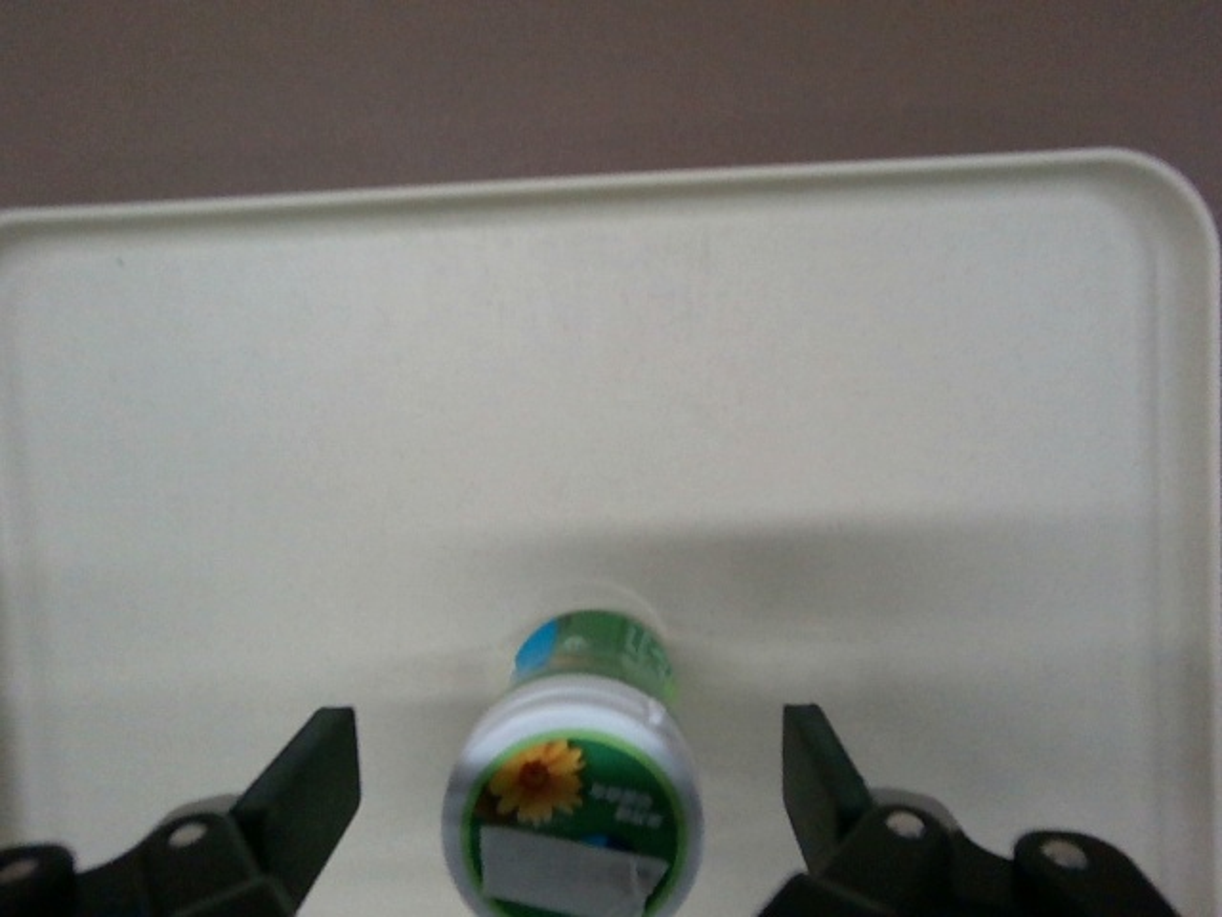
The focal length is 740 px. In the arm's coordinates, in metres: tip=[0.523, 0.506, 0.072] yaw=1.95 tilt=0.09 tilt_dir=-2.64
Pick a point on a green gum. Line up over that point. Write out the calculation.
Green gum: pixel (573, 774)
Spot straight below the gripper: (573, 712)
Gap right in the picture ≈ 0.000 m
Gap up in the picture ≈ -0.011 m
Picture right, in the arm's axes = (cos(yaw), sin(yaw)) = (cos(1.95), sin(1.95)) = (-0.370, 0.929)
Picture up, in the arm's axes = (-sin(yaw), cos(yaw)) = (-0.929, -0.370)
Move = gap right × picture right + gap up × picture up = 0.000 × (-0.370, 0.929) + (-0.011) × (-0.929, -0.370) = (0.010, 0.004) m
Target = tip + move = (0.523, 0.506) + (0.010, 0.004) = (0.533, 0.510) m
Distance to move = √(0.010² + 0.004²) = 0.011 m
Lined up before the move (within 0.02 m)? 0.011 < 0.02, so yes
